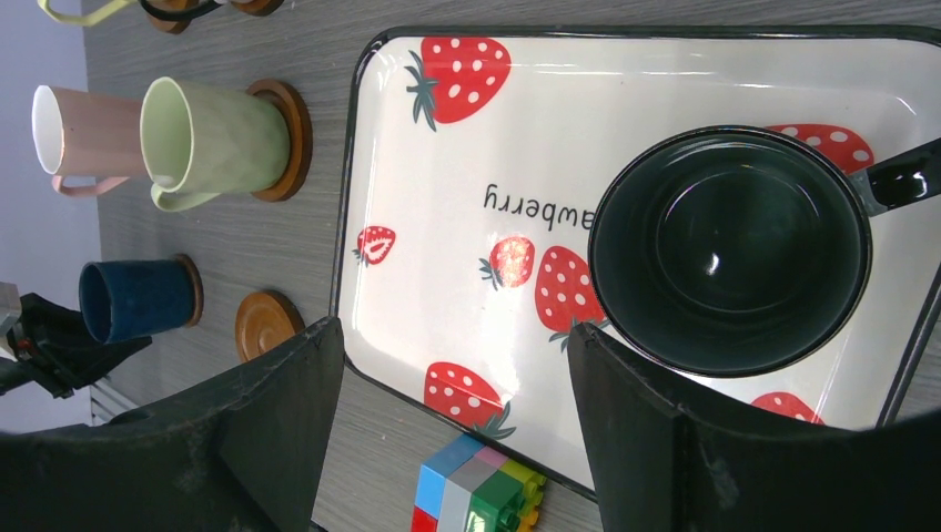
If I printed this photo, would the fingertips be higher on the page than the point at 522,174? No
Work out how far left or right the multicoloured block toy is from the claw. Right by 1.1 cm
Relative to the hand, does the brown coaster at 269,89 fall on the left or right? Left
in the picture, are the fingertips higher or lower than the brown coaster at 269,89 Lower
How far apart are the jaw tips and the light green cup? 30.5 cm
